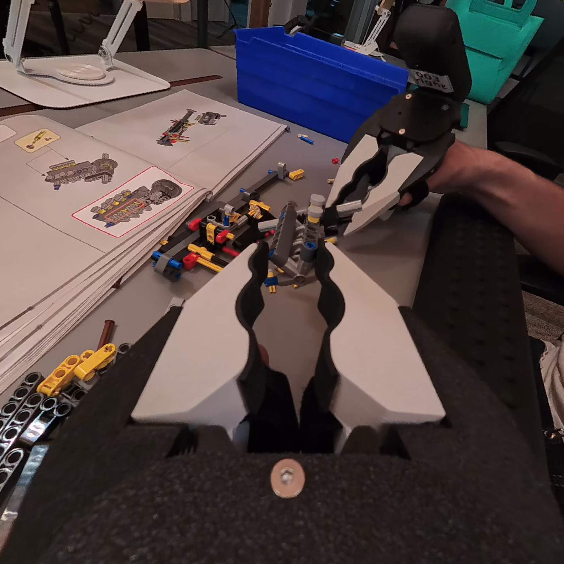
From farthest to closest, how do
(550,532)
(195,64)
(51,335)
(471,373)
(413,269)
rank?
(195,64) > (413,269) > (51,335) > (471,373) > (550,532)

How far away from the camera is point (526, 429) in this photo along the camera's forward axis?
0.180 m

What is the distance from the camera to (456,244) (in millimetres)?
314

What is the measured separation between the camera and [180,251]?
0.805 feet

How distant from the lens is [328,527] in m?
0.044

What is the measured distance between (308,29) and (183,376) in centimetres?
98.2

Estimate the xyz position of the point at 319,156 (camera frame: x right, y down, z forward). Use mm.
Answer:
(60, -195, 444)

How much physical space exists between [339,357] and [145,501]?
0.050 m

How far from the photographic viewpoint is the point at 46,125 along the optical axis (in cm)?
29.4

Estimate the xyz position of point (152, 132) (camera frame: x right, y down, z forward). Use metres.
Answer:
(-0.167, -0.195, 0.379)

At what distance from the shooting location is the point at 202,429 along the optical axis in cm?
6.2

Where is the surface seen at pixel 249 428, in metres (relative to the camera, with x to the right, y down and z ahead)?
(-0.018, 0.085, 0.167)

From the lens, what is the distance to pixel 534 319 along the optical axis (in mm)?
1125

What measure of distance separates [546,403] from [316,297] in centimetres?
23.6

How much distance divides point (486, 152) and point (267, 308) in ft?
0.992

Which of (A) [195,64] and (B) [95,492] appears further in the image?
(A) [195,64]

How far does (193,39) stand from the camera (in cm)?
344.2

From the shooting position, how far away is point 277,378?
190 millimetres

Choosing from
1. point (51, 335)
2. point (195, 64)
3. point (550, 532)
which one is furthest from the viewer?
point (195, 64)

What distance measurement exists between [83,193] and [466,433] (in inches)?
12.67

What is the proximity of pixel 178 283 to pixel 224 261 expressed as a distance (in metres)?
0.040
